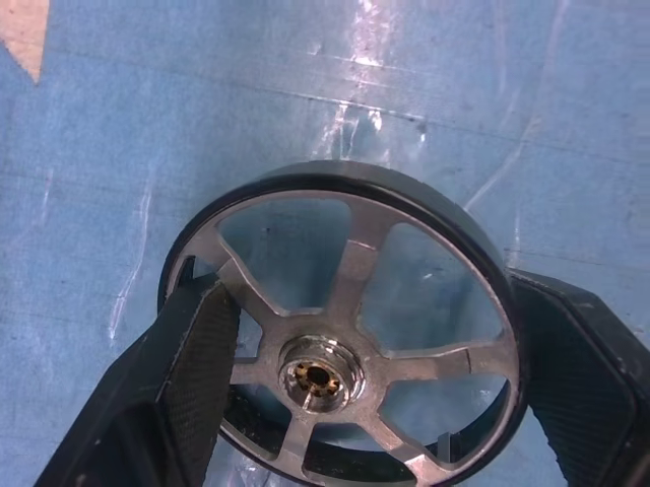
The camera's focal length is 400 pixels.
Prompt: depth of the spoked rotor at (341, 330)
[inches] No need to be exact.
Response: About 3in.

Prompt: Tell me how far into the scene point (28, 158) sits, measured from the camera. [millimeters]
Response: About 108mm.

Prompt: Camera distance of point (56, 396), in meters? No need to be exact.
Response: About 0.12m.

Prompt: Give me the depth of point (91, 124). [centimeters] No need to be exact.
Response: About 11cm.

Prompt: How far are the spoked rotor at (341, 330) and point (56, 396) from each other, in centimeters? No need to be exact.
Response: About 10cm.

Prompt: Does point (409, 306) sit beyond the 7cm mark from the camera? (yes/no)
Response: Yes.

